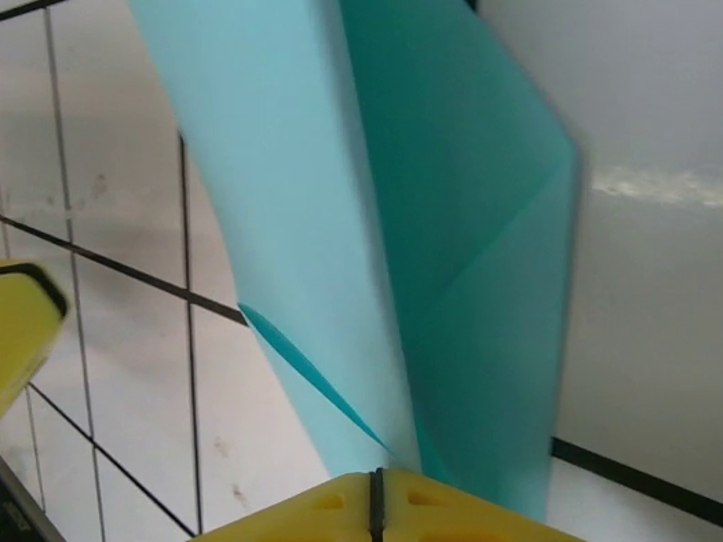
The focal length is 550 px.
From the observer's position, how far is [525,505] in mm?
103

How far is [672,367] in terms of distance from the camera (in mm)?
84

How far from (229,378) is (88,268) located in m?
0.108

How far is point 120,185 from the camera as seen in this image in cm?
20.5

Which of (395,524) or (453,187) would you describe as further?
(453,187)

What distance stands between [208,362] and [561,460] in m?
0.120

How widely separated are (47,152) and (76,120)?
40 mm

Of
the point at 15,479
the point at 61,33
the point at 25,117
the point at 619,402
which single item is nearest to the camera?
the point at 619,402

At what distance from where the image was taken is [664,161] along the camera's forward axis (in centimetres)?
8.1

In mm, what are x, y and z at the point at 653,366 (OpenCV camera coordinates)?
(47, 15, 86)

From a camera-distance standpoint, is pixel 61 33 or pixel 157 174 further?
pixel 61 33

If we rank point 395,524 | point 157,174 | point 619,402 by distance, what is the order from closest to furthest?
point 395,524 < point 619,402 < point 157,174

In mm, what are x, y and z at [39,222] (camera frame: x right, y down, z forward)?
(-161, -24, 273)

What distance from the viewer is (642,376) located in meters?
0.087

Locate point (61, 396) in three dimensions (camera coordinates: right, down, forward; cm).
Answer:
(-16.6, 7.0, 29.6)

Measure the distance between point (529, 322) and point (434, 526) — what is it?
4.3cm

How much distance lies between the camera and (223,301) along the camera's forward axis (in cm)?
16.9

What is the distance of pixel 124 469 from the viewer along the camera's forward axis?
25.1 cm

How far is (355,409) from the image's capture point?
0.110 m

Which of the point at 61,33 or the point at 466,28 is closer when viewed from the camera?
the point at 466,28

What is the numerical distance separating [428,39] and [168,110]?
0.103 metres

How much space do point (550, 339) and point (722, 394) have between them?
1.07 inches

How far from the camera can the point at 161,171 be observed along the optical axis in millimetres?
182
